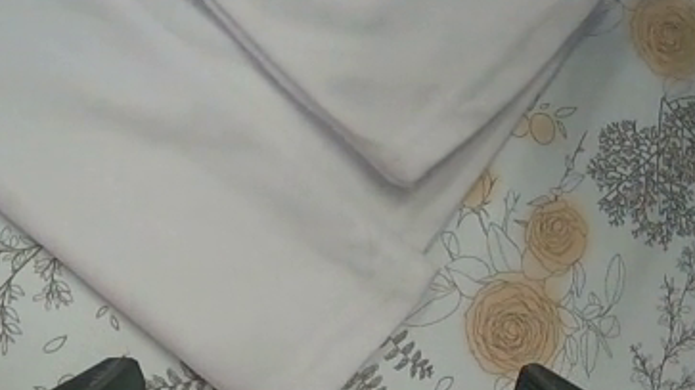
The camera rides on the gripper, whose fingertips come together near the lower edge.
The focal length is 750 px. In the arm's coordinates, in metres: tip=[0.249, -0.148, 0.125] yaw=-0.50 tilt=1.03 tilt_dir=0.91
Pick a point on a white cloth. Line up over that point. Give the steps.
White cloth: pixel (6, 2)
Where the gripper would land: (244, 382)
Gap right in the image ~ -0.083 m
Gap up in the image ~ 0.125 m
Image right, in the arm's axes = (cos(yaw), sin(yaw)) = (cos(-0.50), sin(-0.50)) = (0.878, -0.479)
Image up, in the arm's axes = (-sin(yaw), cos(yaw)) = (0.479, 0.878)
Move = gap right * image right + gap up * image up = -0.083 * (0.878, -0.479) + 0.125 * (0.479, 0.878) = (-0.013, 0.150) m
Target = tip + move = (0.249, -0.148) + (-0.013, 0.150) = (0.236, 0.002) m
Distance to move = sqrt((-0.013)**2 + 0.150**2) = 0.151 m
Lined up already (within 0.02 m)? 0.151 >= 0.02, so no
